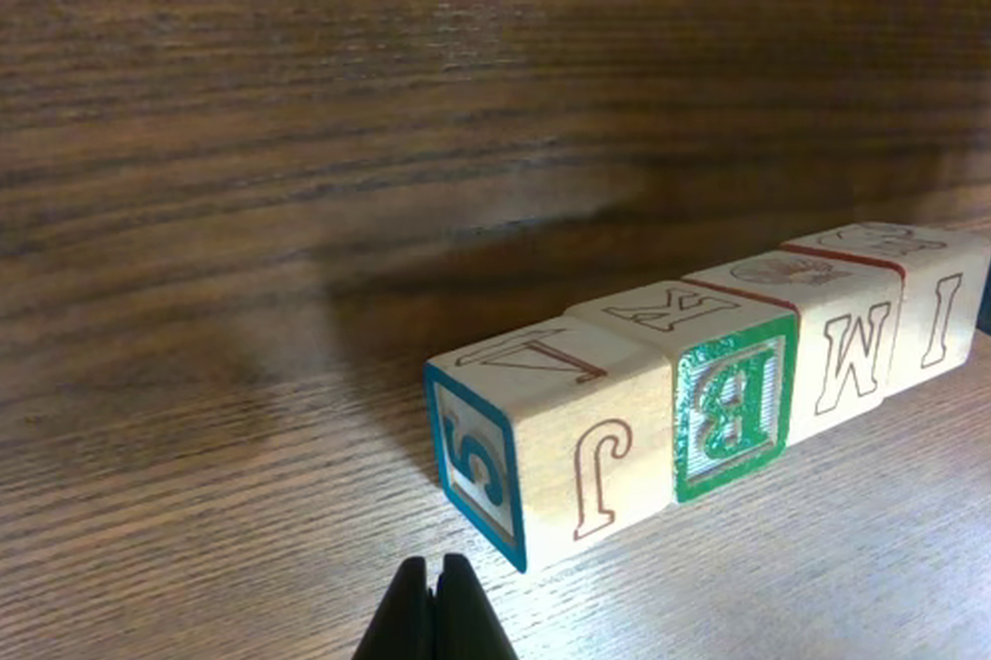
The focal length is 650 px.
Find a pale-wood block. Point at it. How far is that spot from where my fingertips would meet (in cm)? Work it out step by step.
Where the fingertips would meet: pixel (434, 590), depth ≈ 9.5 cm
Pale-wood block: pixel (840, 292), depth ≈ 12.0 cm
Ahead = object depth − fingertip depth = 12.0 − 9.5 = 2.5 cm
Right of the fingertips ≈ 7.6 cm
Down from the fingertips ≈ -4.7 cm
Straight-line distance = √(ahead² + right² + down²) = √(2.5² + 7.6² + (-4.7)²) = 9.3 cm
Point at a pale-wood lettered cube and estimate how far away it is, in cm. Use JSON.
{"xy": [547, 397], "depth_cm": 9.5}
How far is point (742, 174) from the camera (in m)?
0.14
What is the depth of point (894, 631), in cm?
24.4
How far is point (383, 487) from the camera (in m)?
0.12
